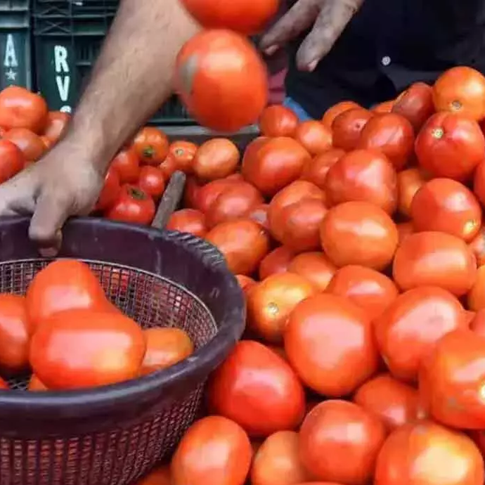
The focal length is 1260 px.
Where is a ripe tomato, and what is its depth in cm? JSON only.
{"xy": [91, 355], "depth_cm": 78.6}
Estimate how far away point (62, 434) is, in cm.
75.4
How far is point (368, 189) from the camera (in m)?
0.99
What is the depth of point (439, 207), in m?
0.95
